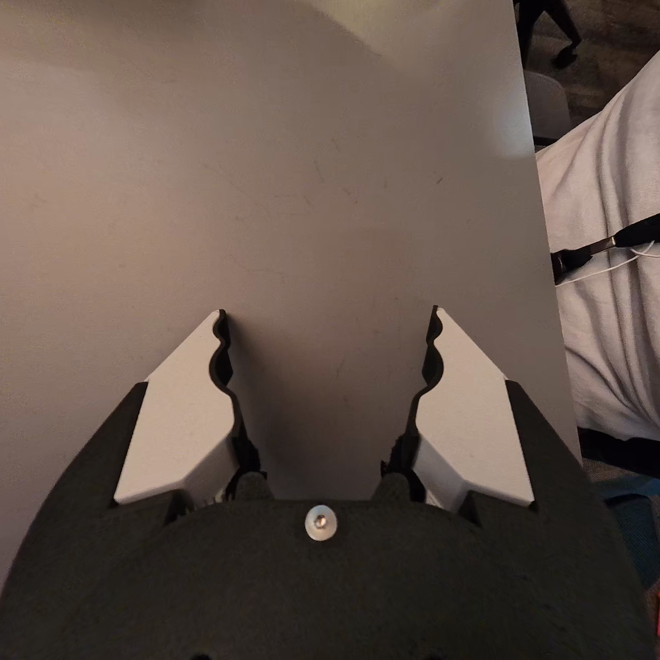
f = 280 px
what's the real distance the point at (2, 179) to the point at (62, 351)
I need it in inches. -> 3.5
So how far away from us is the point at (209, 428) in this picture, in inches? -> 2.8
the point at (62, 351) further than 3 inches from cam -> yes
